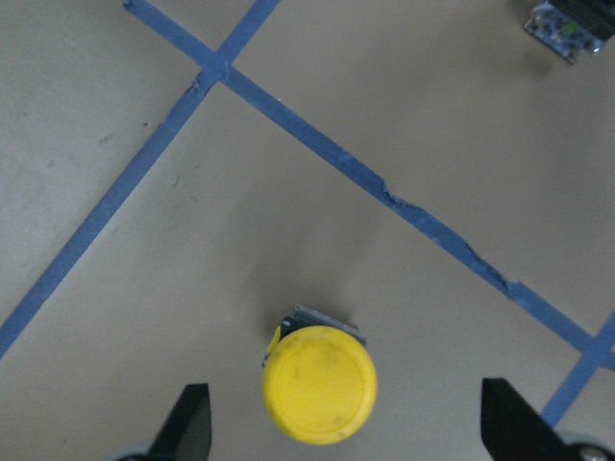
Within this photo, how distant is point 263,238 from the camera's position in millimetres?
226

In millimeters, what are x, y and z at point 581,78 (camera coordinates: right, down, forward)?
(138, -77, 225)

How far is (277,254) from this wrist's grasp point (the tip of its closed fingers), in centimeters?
8.5

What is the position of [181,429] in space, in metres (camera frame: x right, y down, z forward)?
(-0.033, 0.052, 0.116)

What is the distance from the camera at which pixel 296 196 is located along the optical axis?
22.6cm

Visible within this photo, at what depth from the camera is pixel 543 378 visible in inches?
8.65

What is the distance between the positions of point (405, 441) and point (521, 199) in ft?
0.438

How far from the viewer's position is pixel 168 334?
0.739ft

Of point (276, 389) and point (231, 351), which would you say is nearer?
point (276, 389)

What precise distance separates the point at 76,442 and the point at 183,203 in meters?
0.132

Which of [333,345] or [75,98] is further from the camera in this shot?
[75,98]

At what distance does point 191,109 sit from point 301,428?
0.162m

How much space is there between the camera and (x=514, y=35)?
227mm

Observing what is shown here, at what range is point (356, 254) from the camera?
22.4 centimetres

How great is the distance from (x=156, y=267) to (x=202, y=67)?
105mm

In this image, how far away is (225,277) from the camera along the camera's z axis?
0.226m

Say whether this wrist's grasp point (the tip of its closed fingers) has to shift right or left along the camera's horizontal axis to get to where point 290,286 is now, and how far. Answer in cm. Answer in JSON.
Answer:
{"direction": "left", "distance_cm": 2.1}

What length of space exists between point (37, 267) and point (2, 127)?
0.076 meters

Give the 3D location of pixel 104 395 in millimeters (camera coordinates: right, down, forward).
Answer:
(-104, 83, 225)

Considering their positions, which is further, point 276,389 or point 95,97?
point 95,97

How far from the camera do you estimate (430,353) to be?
221 millimetres

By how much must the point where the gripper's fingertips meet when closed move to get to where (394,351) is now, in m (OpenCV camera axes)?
(0.030, 0.002, 0.062)

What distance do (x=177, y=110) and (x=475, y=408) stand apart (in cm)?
21.2

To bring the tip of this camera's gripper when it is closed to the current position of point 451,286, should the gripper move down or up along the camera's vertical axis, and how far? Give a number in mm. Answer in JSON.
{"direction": "up", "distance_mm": 30}

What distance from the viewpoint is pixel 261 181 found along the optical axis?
22.7 cm
